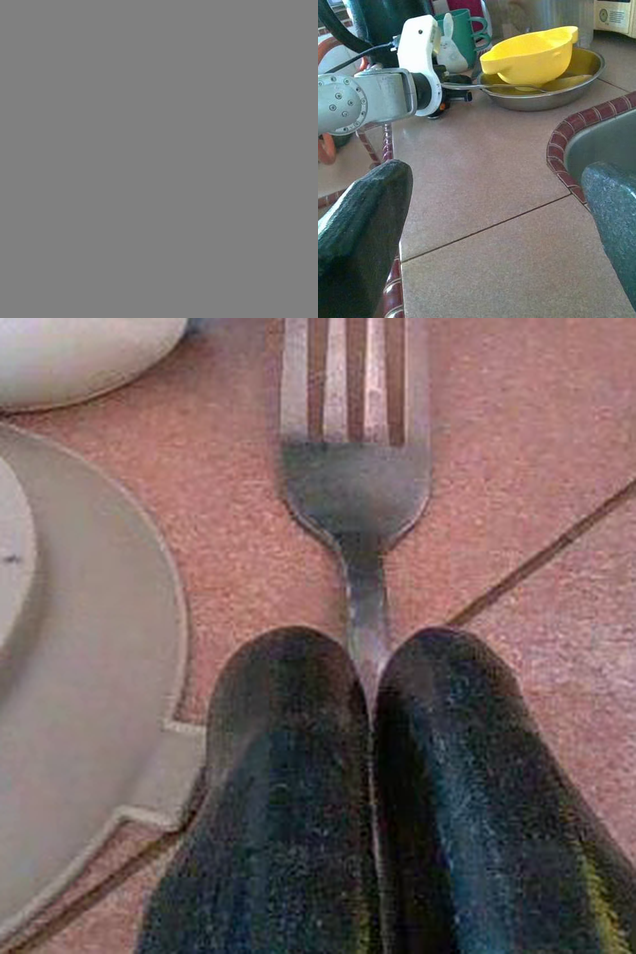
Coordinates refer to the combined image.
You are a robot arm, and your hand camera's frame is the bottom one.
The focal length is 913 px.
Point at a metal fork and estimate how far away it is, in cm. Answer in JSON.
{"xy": [356, 483], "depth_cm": 14.3}
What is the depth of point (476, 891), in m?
0.06
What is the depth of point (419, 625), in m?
0.13
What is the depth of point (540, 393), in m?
0.16
